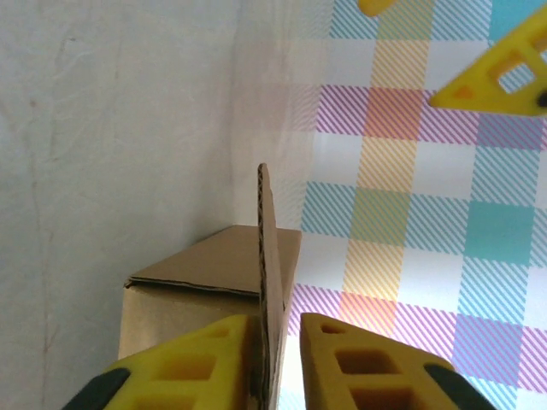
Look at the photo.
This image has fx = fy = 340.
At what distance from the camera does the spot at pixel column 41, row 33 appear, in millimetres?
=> Depth: 92 mm.
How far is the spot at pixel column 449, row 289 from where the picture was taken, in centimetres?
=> Approximately 51.4 cm.
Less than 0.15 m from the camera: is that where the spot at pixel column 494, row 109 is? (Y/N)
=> Y
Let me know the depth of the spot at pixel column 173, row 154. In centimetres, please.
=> Somewhere near 16.4 cm.
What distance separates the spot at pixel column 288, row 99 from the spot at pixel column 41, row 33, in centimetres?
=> Just about 28.8 cm.
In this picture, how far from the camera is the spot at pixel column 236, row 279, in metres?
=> Depth: 0.133 m.
